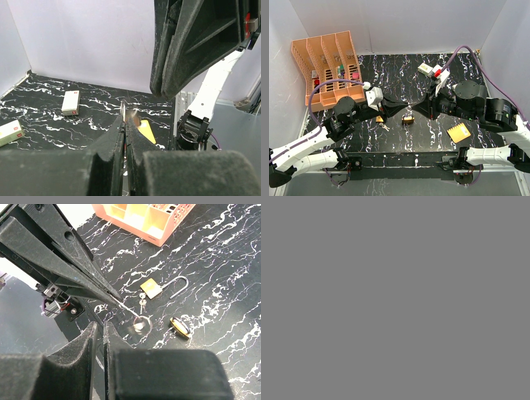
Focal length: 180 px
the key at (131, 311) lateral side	Right
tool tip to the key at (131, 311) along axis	10.0 inches
